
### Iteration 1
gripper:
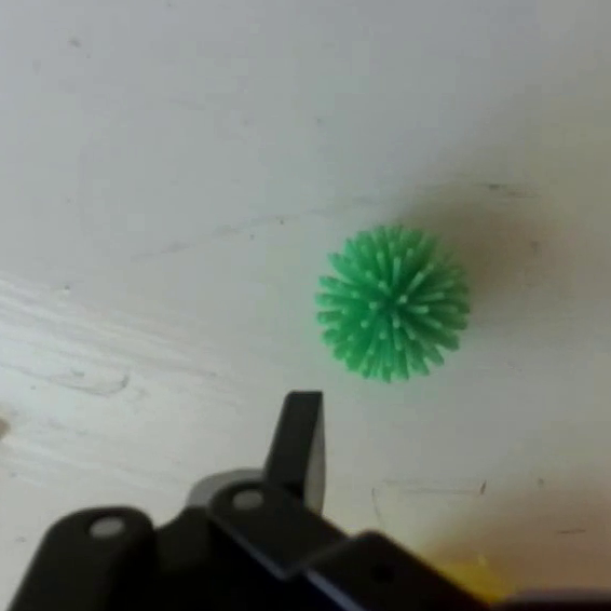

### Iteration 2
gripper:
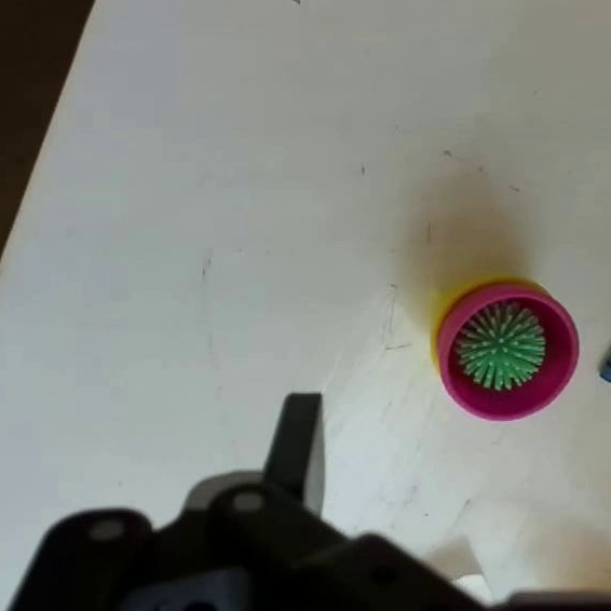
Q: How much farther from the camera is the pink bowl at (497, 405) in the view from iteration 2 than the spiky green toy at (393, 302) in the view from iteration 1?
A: 14.9 centimetres
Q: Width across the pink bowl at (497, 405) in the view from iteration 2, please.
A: 5.9 centimetres
